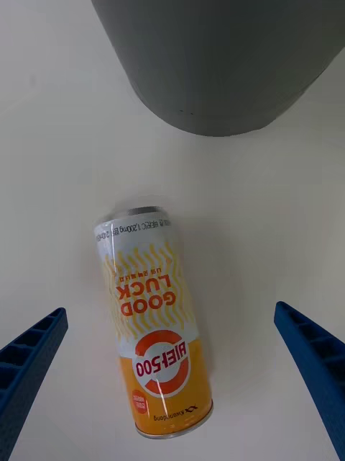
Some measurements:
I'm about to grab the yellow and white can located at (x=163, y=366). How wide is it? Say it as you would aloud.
Two inches
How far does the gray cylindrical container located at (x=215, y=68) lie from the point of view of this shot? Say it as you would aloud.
Five inches
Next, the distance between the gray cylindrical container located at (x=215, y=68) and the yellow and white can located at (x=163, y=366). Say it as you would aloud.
Six inches
